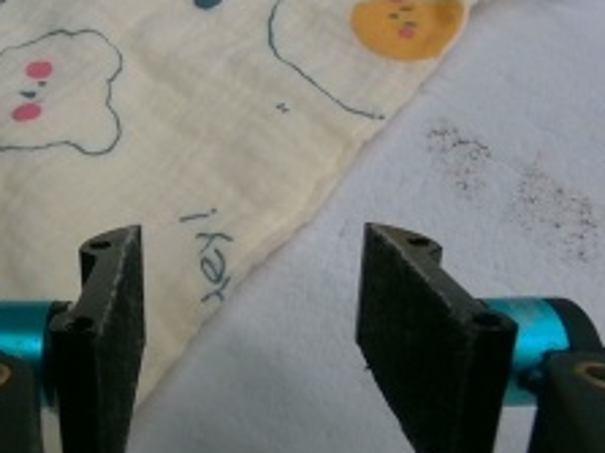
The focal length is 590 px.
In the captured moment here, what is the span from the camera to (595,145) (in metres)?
0.182

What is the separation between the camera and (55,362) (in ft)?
0.225

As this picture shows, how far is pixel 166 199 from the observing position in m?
0.155

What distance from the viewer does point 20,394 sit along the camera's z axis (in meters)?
0.059

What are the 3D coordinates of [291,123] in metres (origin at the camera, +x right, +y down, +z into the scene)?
(-0.004, -0.030, 0.175)

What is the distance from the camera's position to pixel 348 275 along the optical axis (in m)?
0.148

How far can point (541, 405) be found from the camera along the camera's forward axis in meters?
0.074

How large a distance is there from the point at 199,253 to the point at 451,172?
7.3 centimetres

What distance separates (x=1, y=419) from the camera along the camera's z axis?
5.5 centimetres

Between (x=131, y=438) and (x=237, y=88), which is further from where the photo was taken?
(x=237, y=88)

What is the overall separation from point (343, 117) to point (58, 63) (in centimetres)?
9.1

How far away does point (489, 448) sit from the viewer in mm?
78

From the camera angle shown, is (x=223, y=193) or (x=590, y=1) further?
(x=590, y=1)

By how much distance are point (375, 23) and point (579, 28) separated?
64 mm

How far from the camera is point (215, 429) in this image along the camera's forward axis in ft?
0.400

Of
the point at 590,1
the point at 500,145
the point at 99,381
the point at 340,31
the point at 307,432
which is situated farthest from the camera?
the point at 590,1

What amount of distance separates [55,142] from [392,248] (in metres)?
0.110

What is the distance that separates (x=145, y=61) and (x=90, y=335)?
5.40 inches

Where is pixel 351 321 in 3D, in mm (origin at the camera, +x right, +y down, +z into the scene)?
(11, 22, 141)

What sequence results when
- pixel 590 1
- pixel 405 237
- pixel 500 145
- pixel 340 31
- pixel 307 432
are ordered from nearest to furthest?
pixel 405 237 → pixel 307 432 → pixel 500 145 → pixel 340 31 → pixel 590 1

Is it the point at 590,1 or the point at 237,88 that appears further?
the point at 590,1

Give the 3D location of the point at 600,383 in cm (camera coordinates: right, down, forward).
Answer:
(3.2, 1.8, 7.1)

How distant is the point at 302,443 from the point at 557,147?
0.366ft
